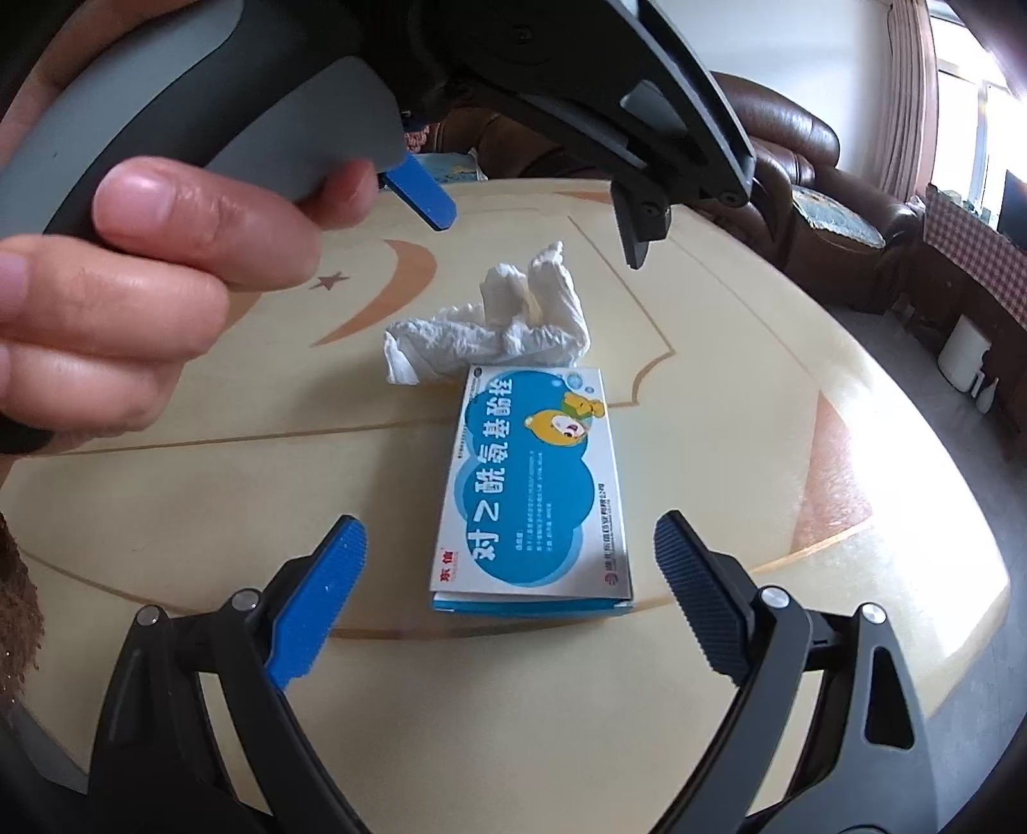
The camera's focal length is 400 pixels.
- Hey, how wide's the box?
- 2.4 inches.
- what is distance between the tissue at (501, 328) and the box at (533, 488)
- 3.3 inches.
